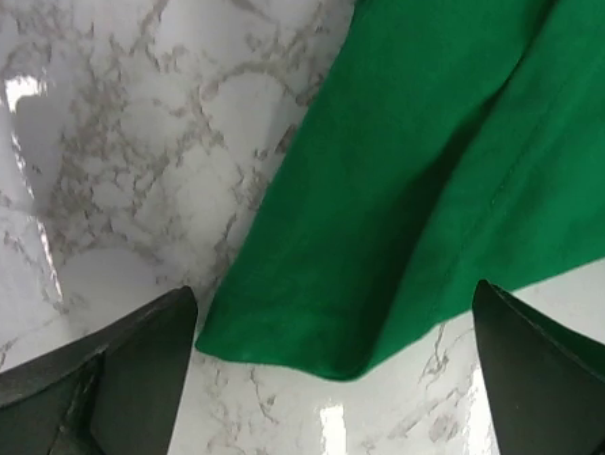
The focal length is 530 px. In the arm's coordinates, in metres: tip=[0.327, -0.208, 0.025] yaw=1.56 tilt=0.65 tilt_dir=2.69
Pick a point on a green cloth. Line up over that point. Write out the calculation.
Green cloth: at (539, 106)
Where the gripper would land: (321, 288)
Error right in the picture ≈ 0.059 m
Error up in the picture ≈ 0.053 m
Picture right, in the arm's axes = (cos(yaw), sin(yaw)) = (cos(1.56), sin(1.56)) = (0.011, 1.000)
Picture up, in the arm's axes = (-sin(yaw), cos(yaw)) = (-1.000, 0.011)
Move = error right × picture right + error up × picture up = 0.059 × (0.011, 1.000) + 0.053 × (-1.000, 0.011) = (-0.052, 0.060) m
Target = tip + move = (0.327, -0.208) + (-0.052, 0.060) = (0.275, -0.148) m
Distance to move = √((-0.052)² + 0.060²) = 0.079 m
Lined up before the move (within 0.02 m)? 0.079 ≥ 0.02, so no
